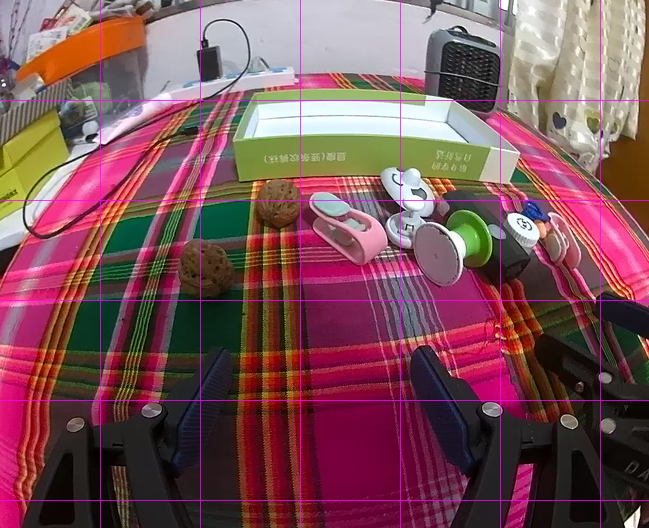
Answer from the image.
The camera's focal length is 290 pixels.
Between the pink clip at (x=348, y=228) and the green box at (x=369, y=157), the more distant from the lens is the green box.
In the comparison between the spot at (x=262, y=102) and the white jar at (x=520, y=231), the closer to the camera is the white jar at (x=520, y=231).
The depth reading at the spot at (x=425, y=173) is 8.5 inches.
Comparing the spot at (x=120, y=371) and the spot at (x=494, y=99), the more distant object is the spot at (x=494, y=99).
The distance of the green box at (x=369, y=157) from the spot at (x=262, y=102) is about 6.7 inches.
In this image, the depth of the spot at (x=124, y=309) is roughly 5.3 inches.
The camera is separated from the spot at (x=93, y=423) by 3.5 inches.
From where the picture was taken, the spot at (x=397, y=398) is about 4.2 inches away.
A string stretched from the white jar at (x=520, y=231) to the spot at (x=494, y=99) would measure 11.9 inches.
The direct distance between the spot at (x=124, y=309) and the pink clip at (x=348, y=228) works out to 5.2 inches.
